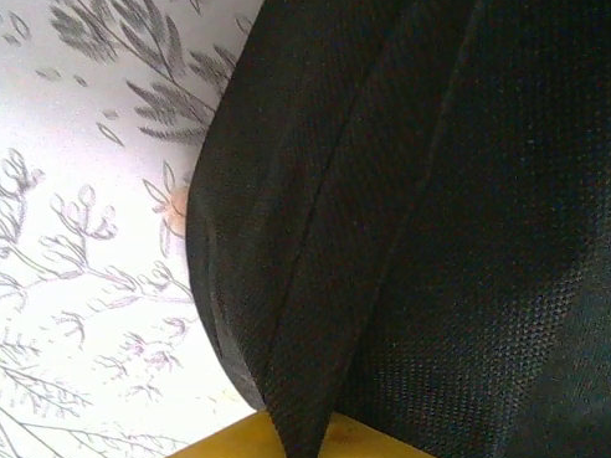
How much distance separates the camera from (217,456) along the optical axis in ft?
0.23

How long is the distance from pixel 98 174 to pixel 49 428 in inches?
3.74

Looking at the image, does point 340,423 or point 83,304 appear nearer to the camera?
point 340,423

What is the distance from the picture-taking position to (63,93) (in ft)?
0.48

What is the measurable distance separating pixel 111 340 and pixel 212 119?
0.281ft

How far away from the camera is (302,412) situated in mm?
80

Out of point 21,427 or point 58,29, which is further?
point 21,427

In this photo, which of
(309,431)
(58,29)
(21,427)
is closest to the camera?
(309,431)

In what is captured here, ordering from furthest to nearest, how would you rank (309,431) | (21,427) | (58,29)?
1. (21,427)
2. (58,29)
3. (309,431)

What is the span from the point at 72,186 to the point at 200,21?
0.07 meters

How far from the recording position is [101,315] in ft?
0.54

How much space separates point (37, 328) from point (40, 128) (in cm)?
6.7

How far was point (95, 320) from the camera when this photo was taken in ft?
0.54

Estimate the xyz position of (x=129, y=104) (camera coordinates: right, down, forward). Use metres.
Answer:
(-0.056, -0.040, 0.155)

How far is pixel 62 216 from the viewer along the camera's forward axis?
15.5 cm

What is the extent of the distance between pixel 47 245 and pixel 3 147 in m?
0.03

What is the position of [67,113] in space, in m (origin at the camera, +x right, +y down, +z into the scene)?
(-0.074, -0.036, 0.149)

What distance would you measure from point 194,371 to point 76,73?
11.1 centimetres

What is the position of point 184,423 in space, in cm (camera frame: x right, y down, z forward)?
(-4.8, 7.7, 18.5)

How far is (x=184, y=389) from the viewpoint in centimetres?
18.2

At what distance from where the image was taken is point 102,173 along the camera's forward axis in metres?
0.16

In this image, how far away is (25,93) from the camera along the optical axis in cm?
14.4

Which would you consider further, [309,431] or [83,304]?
[83,304]
